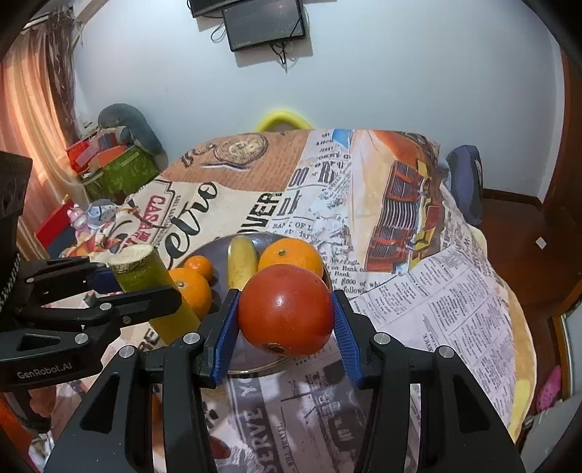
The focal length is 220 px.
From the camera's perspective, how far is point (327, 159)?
0.408m

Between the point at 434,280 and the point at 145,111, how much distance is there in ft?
5.782

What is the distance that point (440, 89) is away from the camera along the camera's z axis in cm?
77.6

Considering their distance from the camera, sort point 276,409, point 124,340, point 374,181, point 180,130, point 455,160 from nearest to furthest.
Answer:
point 276,409, point 124,340, point 374,181, point 455,160, point 180,130

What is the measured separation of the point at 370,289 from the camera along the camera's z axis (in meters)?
0.223

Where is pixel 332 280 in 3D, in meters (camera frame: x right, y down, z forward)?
(0.053, 0.044, 0.241)

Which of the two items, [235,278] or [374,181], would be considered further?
[374,181]

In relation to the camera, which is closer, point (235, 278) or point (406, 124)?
point (235, 278)

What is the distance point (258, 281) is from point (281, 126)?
1224mm

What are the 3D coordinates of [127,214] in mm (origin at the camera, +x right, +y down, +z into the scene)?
(-322, -54, 377)

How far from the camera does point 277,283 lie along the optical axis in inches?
3.91

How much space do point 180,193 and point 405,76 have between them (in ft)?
3.892

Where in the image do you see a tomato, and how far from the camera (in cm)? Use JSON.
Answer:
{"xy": [286, 309], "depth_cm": 9.2}

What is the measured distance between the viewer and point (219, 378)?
68 millimetres

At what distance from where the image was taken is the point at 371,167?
353 millimetres

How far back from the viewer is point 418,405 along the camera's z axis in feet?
0.417

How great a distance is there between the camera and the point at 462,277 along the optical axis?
0.199 m

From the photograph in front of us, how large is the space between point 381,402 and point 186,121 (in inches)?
61.61
